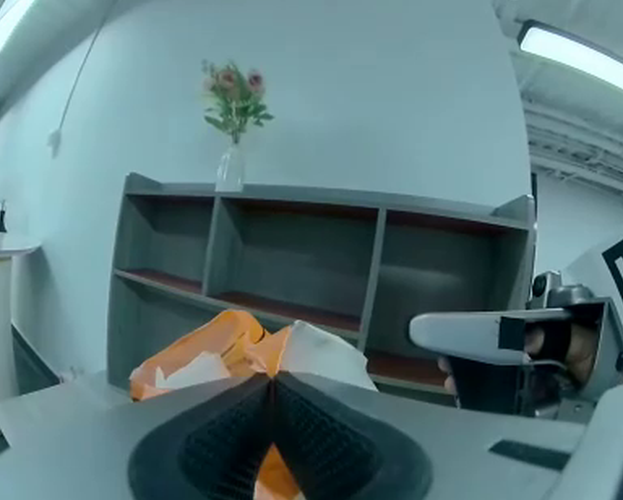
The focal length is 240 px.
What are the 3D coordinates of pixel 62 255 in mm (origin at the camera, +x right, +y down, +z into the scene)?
(-1124, 29, 780)

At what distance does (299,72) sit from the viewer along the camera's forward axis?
58.7 centimetres

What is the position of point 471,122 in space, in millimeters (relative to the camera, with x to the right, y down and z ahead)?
(377, -289, 493)

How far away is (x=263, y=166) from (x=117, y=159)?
64.5 cm

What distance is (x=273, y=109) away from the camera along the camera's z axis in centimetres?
59.3

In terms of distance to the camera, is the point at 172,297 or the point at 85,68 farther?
the point at 85,68

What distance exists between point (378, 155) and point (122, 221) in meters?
0.660

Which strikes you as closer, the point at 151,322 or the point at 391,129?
the point at 391,129

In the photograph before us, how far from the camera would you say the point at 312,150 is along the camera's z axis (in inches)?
22.25

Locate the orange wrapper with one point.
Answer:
(240, 349)

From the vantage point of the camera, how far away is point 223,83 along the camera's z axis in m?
0.428

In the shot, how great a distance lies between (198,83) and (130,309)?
2.478 ft

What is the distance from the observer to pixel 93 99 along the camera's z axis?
81.6cm

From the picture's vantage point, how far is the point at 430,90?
515 mm

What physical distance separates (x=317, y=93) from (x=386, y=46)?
239 mm

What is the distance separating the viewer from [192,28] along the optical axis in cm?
69.6

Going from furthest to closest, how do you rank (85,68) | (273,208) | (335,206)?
(85,68)
(273,208)
(335,206)

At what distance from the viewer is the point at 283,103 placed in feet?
1.933
